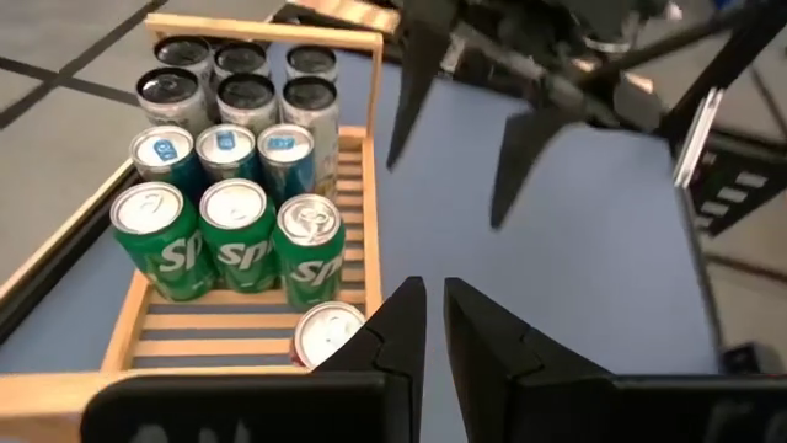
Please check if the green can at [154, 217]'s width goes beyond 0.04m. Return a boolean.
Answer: True
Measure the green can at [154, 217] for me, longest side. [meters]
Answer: 0.125
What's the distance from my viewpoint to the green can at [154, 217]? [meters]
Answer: 0.329
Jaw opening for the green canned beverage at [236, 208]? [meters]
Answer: 0.053
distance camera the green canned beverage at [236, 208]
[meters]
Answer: 0.341
